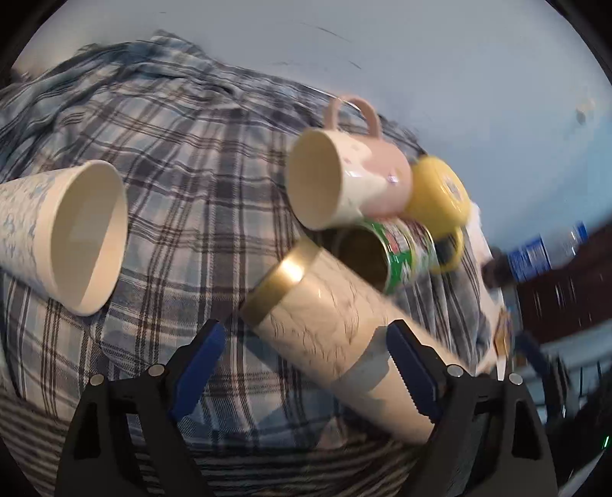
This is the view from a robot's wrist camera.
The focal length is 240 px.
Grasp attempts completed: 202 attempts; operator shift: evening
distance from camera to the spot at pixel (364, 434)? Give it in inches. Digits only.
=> 6.2
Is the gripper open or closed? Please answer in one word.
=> Open
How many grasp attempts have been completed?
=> 202 attempts
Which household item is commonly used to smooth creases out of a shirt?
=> A clothes iron
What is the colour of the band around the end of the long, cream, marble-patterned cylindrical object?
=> Gold
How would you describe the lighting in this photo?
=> The lighting is rather dim, with shadows towards the lower part of the scene.
